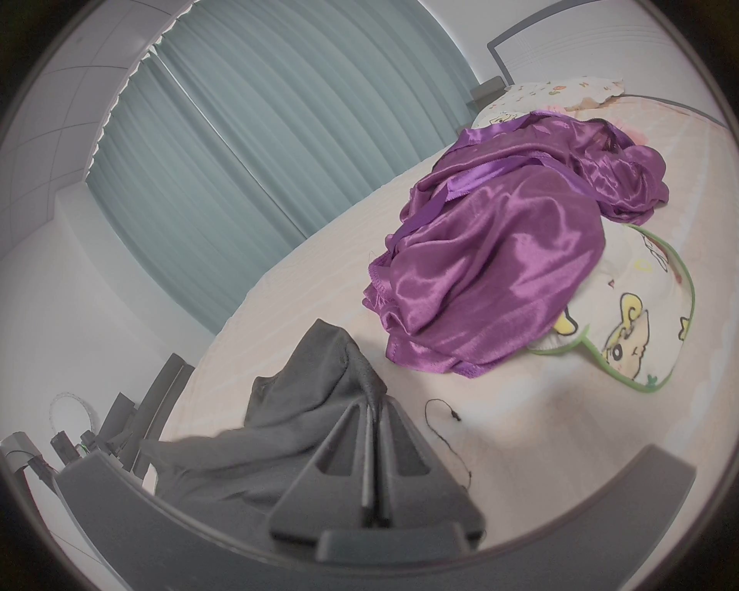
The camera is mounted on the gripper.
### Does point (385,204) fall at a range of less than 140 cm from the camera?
yes

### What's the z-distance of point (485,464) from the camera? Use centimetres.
7.1 cm

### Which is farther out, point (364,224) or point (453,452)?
point (364,224)

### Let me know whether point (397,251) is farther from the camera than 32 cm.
no

